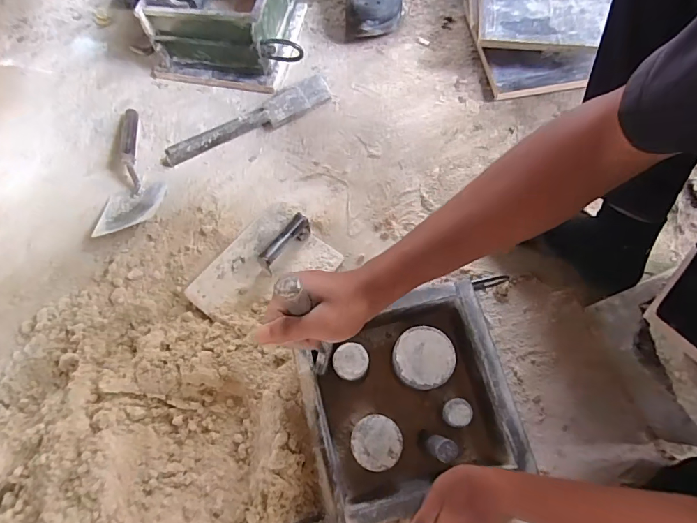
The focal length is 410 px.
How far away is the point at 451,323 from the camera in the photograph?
0.58m

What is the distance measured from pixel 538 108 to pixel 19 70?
102.8cm

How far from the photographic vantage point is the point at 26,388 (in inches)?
24.22

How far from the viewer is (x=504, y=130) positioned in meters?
0.75

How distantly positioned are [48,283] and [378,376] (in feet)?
1.93

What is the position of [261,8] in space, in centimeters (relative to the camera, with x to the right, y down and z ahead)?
(-15.1, -43.7, 70.8)

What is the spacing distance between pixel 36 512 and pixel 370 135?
739mm

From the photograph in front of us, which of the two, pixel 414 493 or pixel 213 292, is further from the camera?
pixel 213 292

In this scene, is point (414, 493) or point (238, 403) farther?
point (238, 403)

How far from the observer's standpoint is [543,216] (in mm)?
364

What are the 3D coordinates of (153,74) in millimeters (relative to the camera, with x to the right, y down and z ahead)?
(-389, -373, 816)

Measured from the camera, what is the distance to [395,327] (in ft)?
1.94

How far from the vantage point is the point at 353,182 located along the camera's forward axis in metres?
0.73

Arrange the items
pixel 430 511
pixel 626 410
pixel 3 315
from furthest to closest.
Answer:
pixel 3 315 > pixel 626 410 > pixel 430 511

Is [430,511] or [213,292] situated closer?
[430,511]

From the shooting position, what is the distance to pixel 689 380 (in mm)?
442

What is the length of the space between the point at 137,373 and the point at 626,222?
68.1cm

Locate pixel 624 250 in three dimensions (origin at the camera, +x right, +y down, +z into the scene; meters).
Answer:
(0.361, -0.015, 0.535)

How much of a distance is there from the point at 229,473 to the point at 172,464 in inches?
2.92

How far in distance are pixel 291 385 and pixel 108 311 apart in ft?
1.05

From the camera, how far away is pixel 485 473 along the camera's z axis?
0.41 meters

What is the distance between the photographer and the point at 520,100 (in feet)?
2.48

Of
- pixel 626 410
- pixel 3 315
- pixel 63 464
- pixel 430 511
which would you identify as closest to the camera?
pixel 430 511
